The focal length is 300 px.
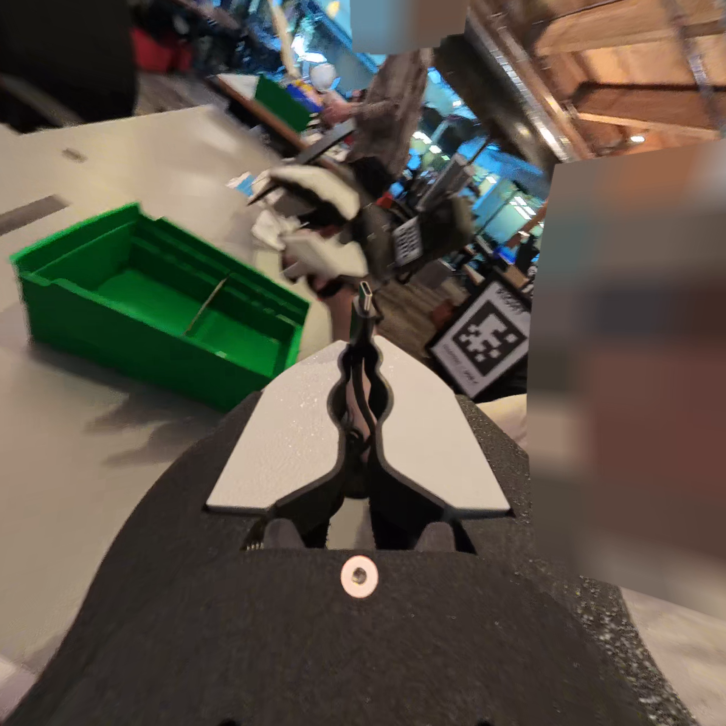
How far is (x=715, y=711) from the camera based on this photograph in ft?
0.713

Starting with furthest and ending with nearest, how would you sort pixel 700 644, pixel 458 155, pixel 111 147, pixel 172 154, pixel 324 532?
pixel 458 155
pixel 172 154
pixel 111 147
pixel 324 532
pixel 700 644

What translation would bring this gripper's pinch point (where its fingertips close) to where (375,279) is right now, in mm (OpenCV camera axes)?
(13, -72, 149)

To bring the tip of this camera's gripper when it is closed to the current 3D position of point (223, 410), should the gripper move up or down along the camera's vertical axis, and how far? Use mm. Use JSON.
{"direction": "down", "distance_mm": 72}

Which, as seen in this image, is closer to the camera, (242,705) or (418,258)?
(242,705)

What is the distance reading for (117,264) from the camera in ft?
1.426

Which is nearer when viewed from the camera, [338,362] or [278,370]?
[338,362]

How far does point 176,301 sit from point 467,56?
657.8 cm

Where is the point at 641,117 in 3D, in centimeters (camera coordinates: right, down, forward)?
(356.7, -313.6, 389.6)

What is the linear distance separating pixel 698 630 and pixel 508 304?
653 mm

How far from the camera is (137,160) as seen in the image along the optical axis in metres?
0.745

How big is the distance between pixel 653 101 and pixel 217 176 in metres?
5.708

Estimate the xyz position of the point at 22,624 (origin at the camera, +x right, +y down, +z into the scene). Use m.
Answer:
(-0.236, 0.181, 0.211)

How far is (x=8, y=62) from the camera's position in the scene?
0.790 metres

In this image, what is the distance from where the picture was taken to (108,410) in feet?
1.074

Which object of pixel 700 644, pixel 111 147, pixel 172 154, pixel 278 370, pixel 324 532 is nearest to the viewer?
pixel 700 644

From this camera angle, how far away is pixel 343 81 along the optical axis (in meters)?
4.188

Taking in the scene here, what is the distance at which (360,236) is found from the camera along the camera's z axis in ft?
0.929

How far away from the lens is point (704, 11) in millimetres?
2430

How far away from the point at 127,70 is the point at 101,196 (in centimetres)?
100.4

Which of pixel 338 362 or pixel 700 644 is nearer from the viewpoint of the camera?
pixel 338 362

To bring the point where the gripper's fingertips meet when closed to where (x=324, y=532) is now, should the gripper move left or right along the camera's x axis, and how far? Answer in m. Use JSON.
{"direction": "left", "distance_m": 0.047}

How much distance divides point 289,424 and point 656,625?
0.380 metres

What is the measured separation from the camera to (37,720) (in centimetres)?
3.9

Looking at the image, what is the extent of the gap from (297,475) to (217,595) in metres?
0.026

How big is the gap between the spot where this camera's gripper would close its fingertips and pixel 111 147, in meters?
0.957

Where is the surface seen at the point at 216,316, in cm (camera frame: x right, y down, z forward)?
(-24.7, -7.8, 51.2)
